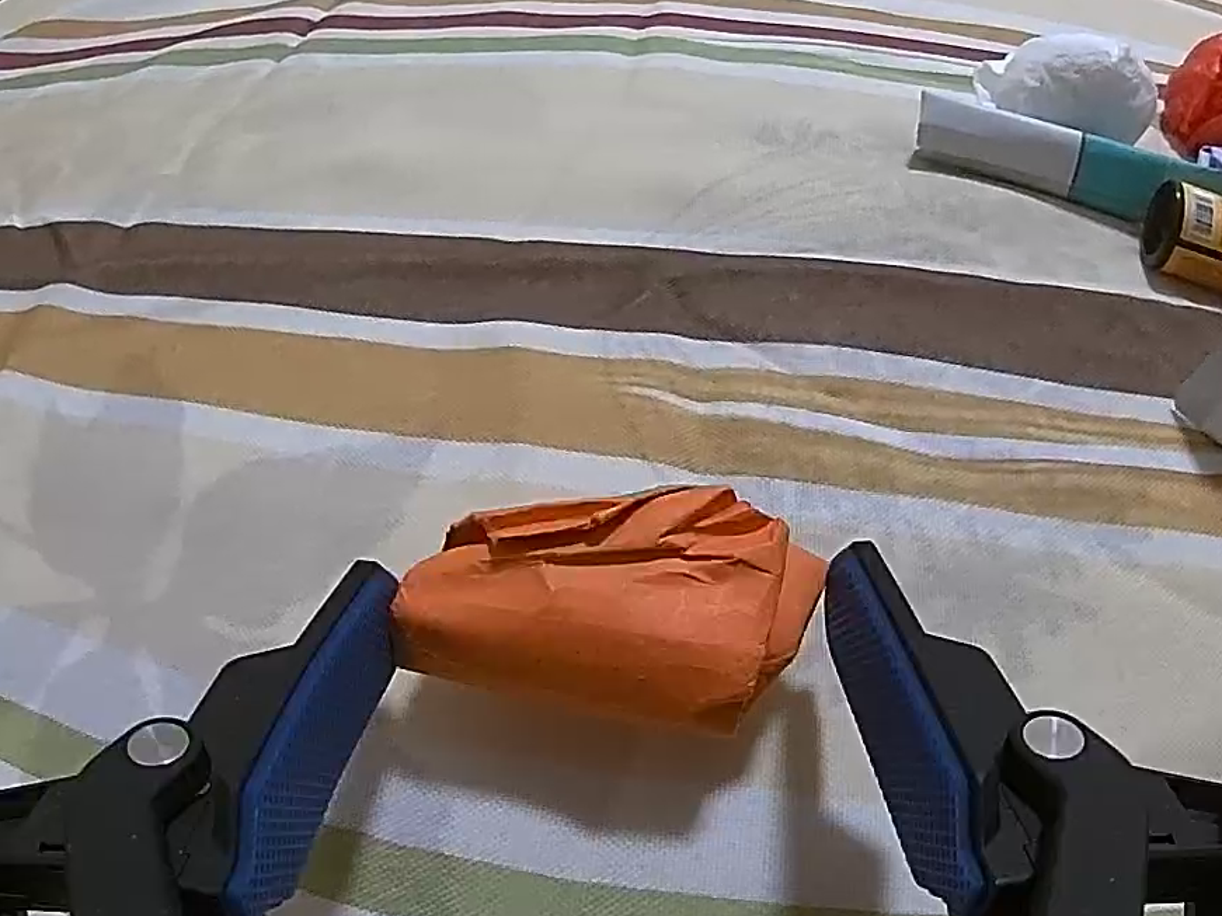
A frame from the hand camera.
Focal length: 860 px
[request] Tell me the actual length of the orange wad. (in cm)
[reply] Approximately 5.4 cm
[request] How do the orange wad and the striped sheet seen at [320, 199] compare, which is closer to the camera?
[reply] The orange wad
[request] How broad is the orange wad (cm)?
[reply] Approximately 2.9 cm
